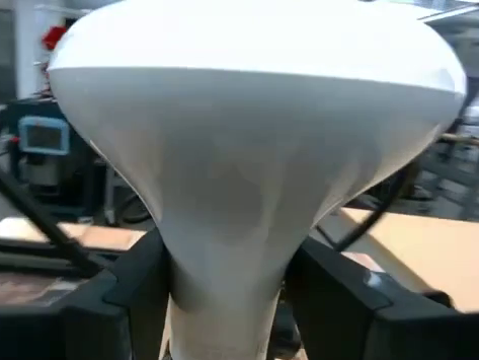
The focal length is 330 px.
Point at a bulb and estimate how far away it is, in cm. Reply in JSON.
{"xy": [254, 104], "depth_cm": 5.5}
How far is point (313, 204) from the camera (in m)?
0.069
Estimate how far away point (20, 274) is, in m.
0.466
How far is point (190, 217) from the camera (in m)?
0.074
